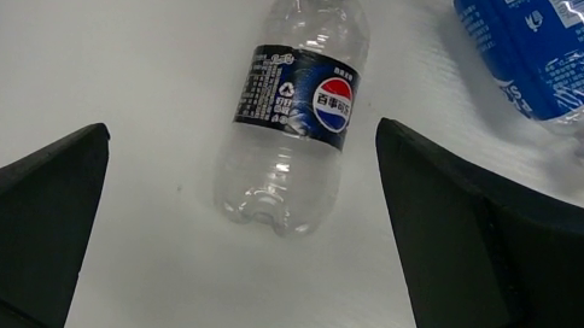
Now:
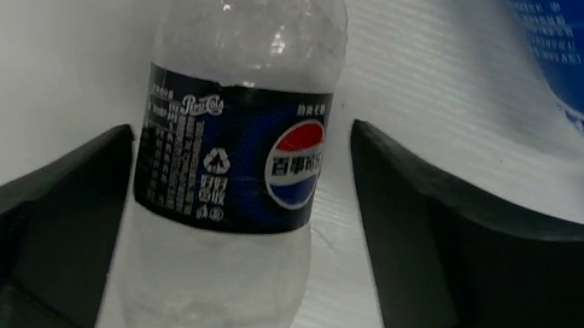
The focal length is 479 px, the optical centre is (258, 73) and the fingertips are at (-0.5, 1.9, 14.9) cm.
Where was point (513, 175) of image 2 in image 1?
[489, 158]
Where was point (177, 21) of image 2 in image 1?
[272, 18]
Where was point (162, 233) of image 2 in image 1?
[249, 134]
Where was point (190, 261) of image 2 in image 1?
[264, 151]
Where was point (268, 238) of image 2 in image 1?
[312, 142]
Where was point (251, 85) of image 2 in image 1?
[310, 49]
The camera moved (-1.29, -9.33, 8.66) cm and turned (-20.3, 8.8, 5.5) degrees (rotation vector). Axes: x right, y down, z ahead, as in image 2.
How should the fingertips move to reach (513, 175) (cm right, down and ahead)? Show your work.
Match in image 1: (489, 158)
Lens distortion: small
Corrected for the turn = (489, 158) rotated by (20.3, -8.8, -5.5) degrees = (404, -32)
Disparity in y = -32 - 175 = -207 px
Pixels from centre = -32 - 73 = -105 px
Depth = (focal length · move down - pixels from centre · move ahead) / disparity = (479 · (-9.33) - (-105) · 8.66) / (-207) = (-4469.07 - (-909.3)) / (-207) = -3559.77 / (-207) = 17.2 cm
Right of the camera = (x - centre x) · depth / focal length = (513 - 258) · 17.2 / 479 = 9.2 cm
Down from the camera = (y - centre y) · depth / focal length = (175 - 73) · 17.2 / 479 = 3.7 cm
From the fingertips = (right, down, depth) - fingertips = (9.2, 3.7, 17.2) - (-0.5, 1.9, 14.9) = (9.7, 1.8, 2.3) cm
Between the fingers? no
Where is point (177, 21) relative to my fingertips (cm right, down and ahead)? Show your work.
Match in image 1: (272, 18)
Lens distortion: small
Corrected for the turn = (272, 18) rotated by (20.3, -8.8, -5.5) degrees = (180, -168)
Disparity in y = -168 - 21 = -189 px
Pixels from centre = -168 - 73 = -241 px
Depth = (focal length · move down - pixels from centre · move ahead) / disparity = (479 · (-9.33) - (-241) · 8.66) / (-189) = (-4469.07 - (-2087.06)) / (-189) = -2382.01 / (-189) = 12.6 cm
Right of the camera = (x - centre x) · depth / focal length = (177 - 258) · 12.6 / 479 = -2.1 cm
Down from the camera = (y - centre y) · depth / focal length = (21 - 73) · 12.6 / 479 = -1.4 cm
From the fingertips = (right, down, depth) - fingertips = (-2.1, -1.4, 12.6) - (-0.5, 1.9, 14.9) = (-1.6, -3.3, -2.3) cm
Between the fingers? no
